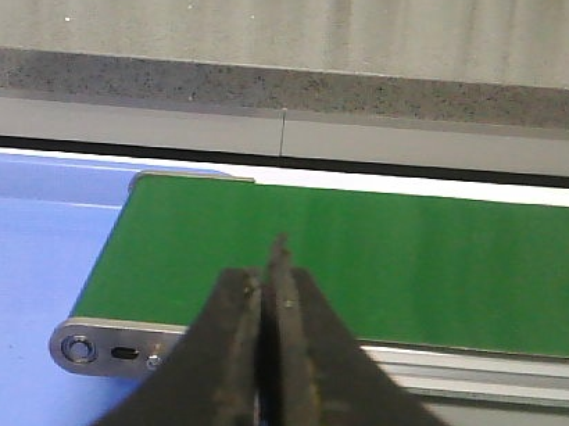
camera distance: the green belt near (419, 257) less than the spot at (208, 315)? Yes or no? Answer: no
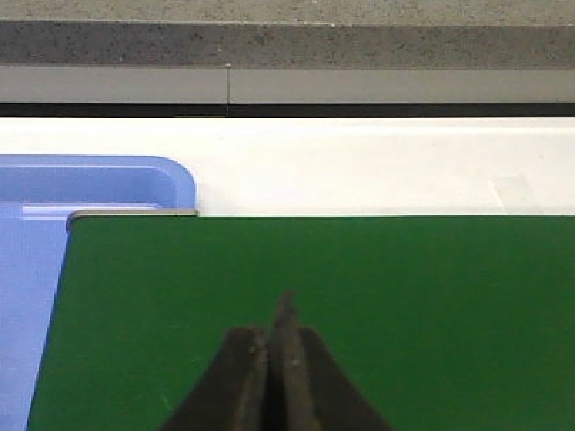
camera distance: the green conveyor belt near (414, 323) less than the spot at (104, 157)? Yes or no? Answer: yes
